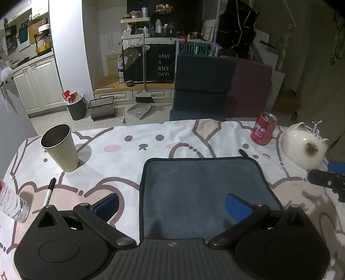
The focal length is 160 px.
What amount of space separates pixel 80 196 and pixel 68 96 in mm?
1747

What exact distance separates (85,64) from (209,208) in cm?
194.7

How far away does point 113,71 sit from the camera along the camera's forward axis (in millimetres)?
2023

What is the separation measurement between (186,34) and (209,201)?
188.6 centimetres

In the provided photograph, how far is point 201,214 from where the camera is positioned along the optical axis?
289 millimetres

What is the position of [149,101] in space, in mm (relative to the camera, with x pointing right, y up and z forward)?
(-260, 660, 1808)

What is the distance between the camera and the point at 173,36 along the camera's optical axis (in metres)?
1.426

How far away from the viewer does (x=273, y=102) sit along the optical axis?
6.669 ft

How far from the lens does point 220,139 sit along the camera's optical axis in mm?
454

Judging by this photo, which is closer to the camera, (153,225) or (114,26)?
(153,225)

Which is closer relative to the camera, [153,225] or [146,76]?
[153,225]

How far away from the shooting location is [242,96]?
5.554 ft

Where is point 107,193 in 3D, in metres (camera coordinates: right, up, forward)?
(-0.139, -0.078, 0.322)

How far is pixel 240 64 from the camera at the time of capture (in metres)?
1.392

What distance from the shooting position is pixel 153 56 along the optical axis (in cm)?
156.3

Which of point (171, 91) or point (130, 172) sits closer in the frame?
point (130, 172)

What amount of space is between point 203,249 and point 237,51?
200.9cm
